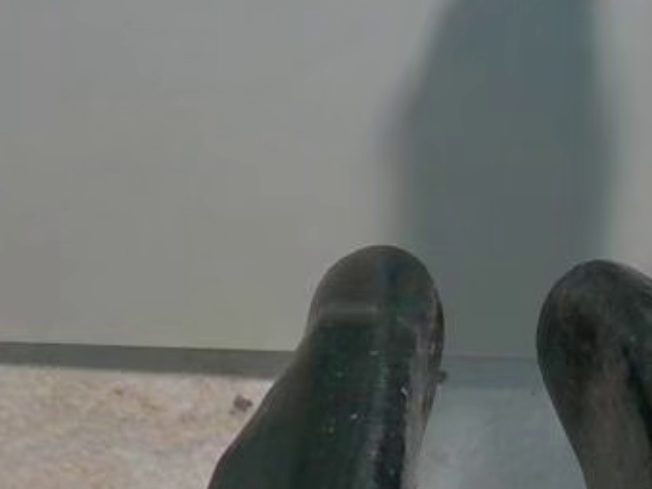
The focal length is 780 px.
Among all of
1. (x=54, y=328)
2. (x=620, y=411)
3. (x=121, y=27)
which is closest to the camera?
(x=620, y=411)

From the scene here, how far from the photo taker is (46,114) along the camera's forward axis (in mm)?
173

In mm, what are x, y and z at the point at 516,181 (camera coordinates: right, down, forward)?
(46, -15, 184)

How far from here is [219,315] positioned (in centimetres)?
19.3

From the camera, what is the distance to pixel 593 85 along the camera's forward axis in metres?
0.176

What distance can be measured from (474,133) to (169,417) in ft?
0.340

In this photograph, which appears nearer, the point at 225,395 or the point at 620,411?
the point at 620,411

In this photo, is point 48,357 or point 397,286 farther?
point 48,357

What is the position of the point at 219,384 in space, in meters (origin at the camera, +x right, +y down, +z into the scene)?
(-0.026, 0.035, 0.202)

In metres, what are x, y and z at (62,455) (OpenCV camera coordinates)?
(-0.065, 0.052, 0.206)

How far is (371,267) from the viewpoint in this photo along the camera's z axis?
0.093 meters

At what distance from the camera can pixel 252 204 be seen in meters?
0.183

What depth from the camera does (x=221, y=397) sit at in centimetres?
20.3

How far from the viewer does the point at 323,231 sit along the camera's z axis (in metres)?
0.186

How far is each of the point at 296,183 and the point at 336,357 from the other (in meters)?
0.111

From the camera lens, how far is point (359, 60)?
0.172m

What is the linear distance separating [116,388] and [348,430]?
5.77 inches

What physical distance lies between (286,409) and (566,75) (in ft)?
0.434

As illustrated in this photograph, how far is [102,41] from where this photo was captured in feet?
0.550

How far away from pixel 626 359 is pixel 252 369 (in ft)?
0.453

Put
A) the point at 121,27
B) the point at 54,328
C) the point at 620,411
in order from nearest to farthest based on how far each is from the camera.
the point at 620,411, the point at 121,27, the point at 54,328

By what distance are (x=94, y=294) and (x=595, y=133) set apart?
0.123 metres
